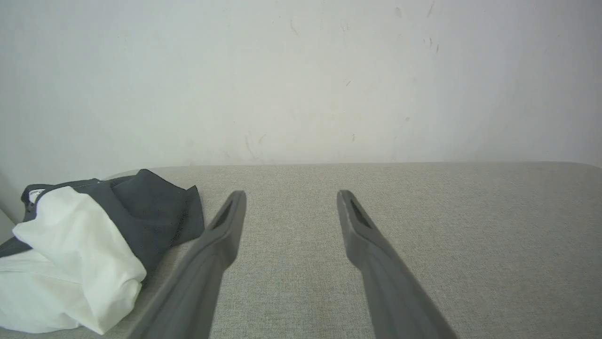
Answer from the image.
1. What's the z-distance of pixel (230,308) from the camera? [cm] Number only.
20.8
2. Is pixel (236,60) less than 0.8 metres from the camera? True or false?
true
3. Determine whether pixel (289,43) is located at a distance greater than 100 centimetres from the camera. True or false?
false
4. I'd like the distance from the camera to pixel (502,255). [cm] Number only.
24.5
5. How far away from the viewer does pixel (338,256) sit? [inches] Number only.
9.8
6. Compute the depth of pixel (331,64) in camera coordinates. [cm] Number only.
48.8
